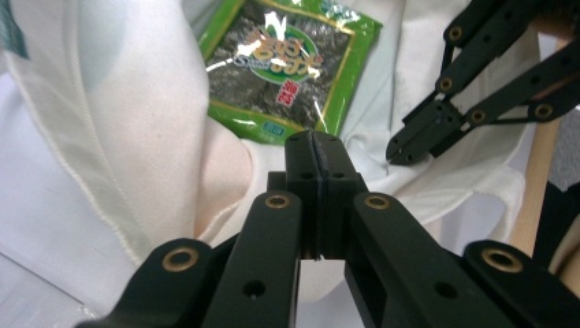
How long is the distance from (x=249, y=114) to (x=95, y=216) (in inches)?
4.12

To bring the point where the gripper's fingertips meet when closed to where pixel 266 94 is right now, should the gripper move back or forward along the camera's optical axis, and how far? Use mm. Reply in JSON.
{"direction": "forward", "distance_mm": 76}

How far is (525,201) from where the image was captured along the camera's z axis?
223mm

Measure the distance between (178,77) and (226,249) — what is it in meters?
0.083

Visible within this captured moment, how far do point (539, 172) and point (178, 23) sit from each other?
281 mm

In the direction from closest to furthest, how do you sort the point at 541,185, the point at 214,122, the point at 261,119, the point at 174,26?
the point at 174,26, the point at 214,122, the point at 261,119, the point at 541,185

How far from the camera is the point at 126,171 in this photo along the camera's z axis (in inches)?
4.27

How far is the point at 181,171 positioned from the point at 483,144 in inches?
5.50

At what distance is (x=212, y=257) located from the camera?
0.202 ft

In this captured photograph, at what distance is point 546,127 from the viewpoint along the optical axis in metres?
0.253

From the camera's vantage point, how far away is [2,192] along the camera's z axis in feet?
0.536

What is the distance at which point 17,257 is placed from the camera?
0.502ft

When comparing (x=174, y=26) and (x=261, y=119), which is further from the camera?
(x=261, y=119)

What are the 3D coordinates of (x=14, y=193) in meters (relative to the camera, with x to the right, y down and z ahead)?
(-0.153, 0.016, 0.164)

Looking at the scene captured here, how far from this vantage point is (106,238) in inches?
6.40

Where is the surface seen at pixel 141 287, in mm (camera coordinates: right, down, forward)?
(-27, 22, 53)

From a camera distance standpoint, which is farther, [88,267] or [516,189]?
[88,267]

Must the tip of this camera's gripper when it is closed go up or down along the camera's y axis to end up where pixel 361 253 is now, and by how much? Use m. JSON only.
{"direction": "down", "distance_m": 0.027}

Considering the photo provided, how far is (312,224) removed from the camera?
8.6 cm

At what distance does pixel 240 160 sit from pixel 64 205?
4.28 inches

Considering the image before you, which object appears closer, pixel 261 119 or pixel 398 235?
pixel 398 235

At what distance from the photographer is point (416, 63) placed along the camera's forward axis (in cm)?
20.4

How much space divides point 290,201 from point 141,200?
0.063 m

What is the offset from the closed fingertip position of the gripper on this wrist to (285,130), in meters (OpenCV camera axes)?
(-0.007, -0.015, 0.067)

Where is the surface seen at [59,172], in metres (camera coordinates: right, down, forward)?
(-0.134, 0.005, 0.171)

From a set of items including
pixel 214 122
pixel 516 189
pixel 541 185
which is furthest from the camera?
pixel 541 185

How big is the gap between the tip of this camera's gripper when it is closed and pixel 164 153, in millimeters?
54
